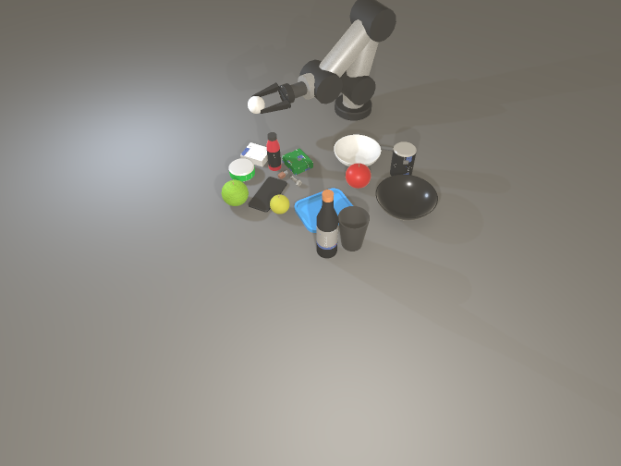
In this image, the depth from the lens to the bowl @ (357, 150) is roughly 1.7 m.
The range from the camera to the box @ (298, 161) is 1.6 m.
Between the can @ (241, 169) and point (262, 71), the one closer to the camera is the can @ (241, 169).
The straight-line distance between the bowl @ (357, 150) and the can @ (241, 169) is 0.4 m.
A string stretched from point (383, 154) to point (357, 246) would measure 0.4 m.
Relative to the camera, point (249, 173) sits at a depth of 1.6 m.
